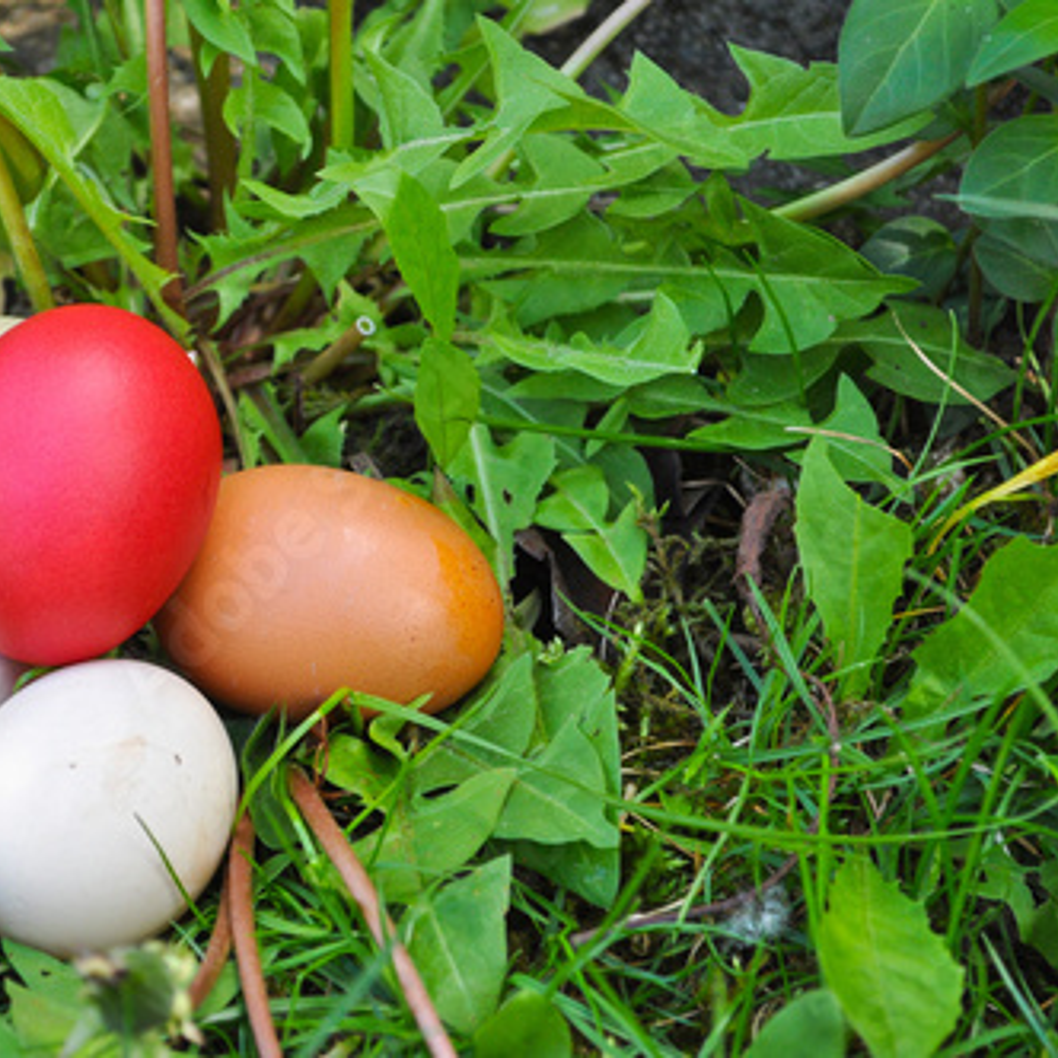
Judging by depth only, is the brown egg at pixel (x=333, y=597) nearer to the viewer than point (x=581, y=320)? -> yep
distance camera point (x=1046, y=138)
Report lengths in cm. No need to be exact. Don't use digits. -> thirty-eight centimetres
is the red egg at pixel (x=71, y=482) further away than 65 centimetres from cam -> nope
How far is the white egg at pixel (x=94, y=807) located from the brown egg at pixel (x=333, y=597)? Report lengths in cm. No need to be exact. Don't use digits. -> five centimetres
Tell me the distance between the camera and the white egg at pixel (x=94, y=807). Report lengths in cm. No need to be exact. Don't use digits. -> thirty-four centimetres
